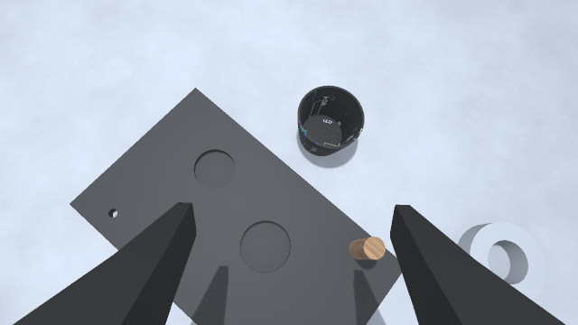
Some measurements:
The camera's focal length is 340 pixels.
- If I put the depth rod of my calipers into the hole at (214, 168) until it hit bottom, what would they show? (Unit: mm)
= 6
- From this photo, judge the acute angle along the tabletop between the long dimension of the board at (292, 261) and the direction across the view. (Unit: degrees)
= 40
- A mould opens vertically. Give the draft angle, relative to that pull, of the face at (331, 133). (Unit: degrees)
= 90
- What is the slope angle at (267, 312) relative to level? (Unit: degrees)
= 0
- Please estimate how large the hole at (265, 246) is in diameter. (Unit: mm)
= 38
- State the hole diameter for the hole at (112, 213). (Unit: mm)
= 6
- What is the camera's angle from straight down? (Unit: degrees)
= 17
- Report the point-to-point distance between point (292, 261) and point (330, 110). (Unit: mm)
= 125
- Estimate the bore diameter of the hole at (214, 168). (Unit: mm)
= 32
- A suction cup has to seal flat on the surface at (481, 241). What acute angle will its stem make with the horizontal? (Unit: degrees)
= 90
